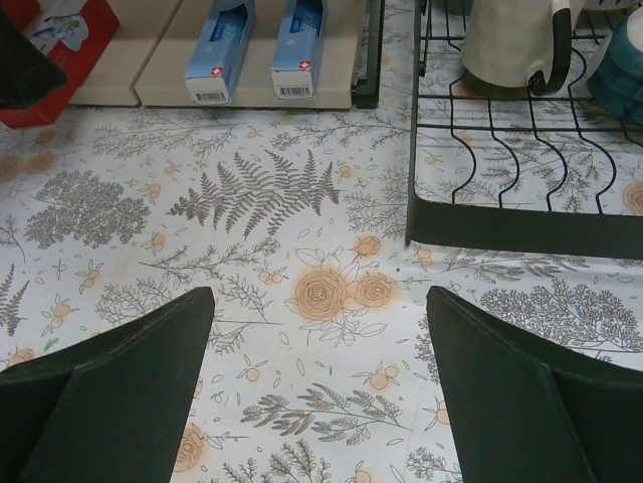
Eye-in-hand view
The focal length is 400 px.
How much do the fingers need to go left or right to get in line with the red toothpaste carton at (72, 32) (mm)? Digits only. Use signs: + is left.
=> 263
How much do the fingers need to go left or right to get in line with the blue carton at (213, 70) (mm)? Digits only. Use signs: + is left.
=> 98
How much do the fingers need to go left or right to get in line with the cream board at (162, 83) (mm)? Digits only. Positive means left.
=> 167
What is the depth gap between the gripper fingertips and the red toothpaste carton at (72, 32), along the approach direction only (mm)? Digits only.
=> 353
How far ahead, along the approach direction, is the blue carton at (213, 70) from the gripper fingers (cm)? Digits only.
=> 26.6
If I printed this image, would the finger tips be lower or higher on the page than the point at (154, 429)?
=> higher
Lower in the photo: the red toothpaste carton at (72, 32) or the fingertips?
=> the fingertips
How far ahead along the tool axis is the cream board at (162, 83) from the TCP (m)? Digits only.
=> 0.312
